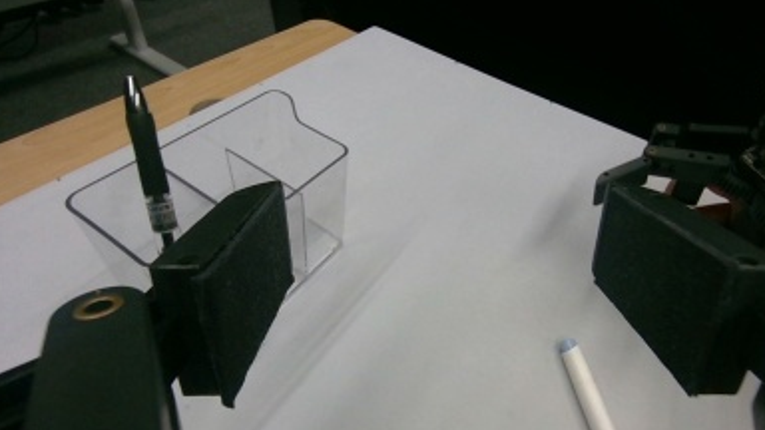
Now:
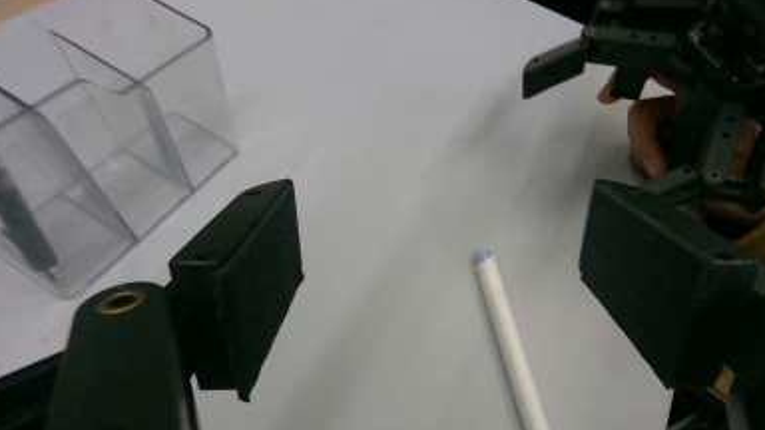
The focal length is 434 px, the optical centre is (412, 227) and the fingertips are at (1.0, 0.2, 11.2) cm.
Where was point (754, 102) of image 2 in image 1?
out of view
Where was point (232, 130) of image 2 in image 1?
[342, 226]
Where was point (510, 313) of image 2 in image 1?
[600, 400]
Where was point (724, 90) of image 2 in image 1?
out of view
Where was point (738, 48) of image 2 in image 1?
out of view
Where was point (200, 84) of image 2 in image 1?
[330, 190]
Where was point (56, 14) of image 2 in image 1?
[224, 132]
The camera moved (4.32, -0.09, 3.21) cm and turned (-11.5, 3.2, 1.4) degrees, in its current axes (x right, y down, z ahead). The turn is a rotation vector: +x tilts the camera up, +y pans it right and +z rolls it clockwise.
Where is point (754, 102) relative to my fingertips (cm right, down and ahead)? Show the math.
Same point in image 1: out of view, so can't triangulate
Depth: about 21.4 cm
Right of the camera: about 17.1 cm
Down from the camera: about -6.2 cm
From the fingertips = (right, down, depth) - fingertips = (17.1, -6.2, 21.4) - (1.0, 0.2, 11.2) = (16.1, -6.4, 10.2) cm
Would closing now pinch that exact spot? no
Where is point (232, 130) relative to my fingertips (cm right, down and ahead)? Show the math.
Same point in image 1: (342, 226)
Lens distortion: small
With the camera's turn undone = (342, 226) rotated by (11.5, -3.2, -1.4) degrees = (314, 139)
Disparity in x = 314 - 232 = 82 px
Pixels from centre = 314 - 412 = -98 px
Depth = (focal length * move right - pixels from centre * move ahead) / disparity = (434 * 4.32 - (-98) * 3.21) / 82 = (1874.88 - (-314.58)) / 82 = 2189.46 / 82 = 26.7 cm
Right of the camera = (x - centre x) * depth / focal length = (232 - 412) * 26.7 / 434 = -11.1 cm
Down from the camera = (y - centre y) * depth / focal length = (130 - 227) * 26.7 / 434 = -6.0 cm
From the fingertips = (right, down, depth) - fingertips = (-11.1, -6.0, 26.7) - (1.0, 0.2, 11.2) = (-12.1, -6.2, 15.5) cm
Would closing now pinch that exact spot? no
